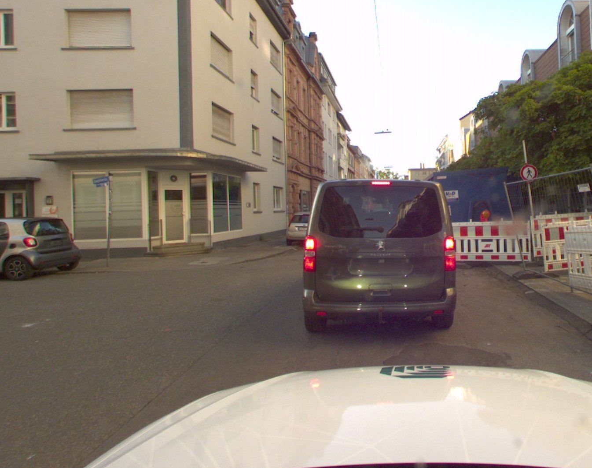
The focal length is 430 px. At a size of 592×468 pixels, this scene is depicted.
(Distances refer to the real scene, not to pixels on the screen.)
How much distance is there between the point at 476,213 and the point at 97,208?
12640 millimetres

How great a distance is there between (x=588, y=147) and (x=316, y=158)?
29.2 m

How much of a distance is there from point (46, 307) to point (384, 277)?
254 inches

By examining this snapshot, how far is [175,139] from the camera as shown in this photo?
1585 cm

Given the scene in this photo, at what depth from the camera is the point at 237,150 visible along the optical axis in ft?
65.3

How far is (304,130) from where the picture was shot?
33.0m

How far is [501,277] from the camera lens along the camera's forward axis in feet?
28.2

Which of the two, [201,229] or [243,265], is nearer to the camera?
[243,265]

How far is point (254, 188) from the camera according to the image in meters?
22.7

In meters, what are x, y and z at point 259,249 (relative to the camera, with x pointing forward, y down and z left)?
(17.70, 0.58, 1.19)

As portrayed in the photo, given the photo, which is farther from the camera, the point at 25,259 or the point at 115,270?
the point at 115,270

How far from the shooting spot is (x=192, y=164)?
52.3 ft

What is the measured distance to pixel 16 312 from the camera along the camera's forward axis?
8.52 meters

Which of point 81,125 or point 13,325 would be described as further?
point 81,125

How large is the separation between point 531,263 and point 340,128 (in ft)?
157

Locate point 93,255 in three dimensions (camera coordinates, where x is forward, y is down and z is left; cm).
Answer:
(1673, 63, 641)

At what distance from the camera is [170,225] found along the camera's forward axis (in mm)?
17322

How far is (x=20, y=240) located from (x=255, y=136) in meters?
12.2

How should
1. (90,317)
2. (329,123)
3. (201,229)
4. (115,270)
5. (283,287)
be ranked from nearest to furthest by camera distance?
(90,317)
(283,287)
(115,270)
(201,229)
(329,123)

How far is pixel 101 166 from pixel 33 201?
8.12 ft

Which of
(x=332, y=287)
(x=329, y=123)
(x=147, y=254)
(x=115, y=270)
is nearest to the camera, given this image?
(x=332, y=287)

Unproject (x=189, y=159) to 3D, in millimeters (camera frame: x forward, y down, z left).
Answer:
(15748, -2521, 3359)

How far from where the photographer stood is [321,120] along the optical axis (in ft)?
127
